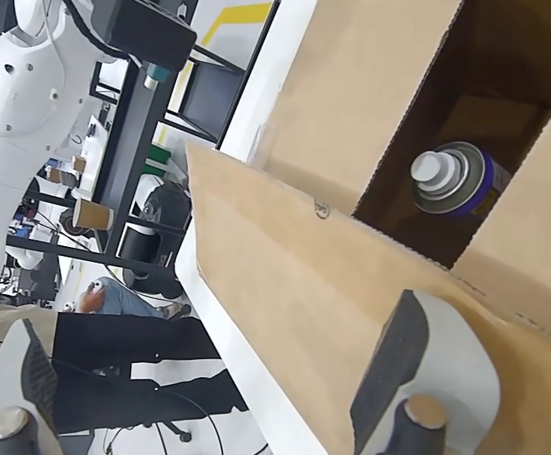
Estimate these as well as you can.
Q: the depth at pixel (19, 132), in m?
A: 0.322 m
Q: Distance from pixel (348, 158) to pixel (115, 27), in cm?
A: 17.3 cm
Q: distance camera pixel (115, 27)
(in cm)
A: 23.5 cm
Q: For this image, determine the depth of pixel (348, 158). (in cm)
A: 21.2 cm
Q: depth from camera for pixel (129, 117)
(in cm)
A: 89.8 cm
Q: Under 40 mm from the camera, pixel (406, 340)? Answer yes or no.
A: No
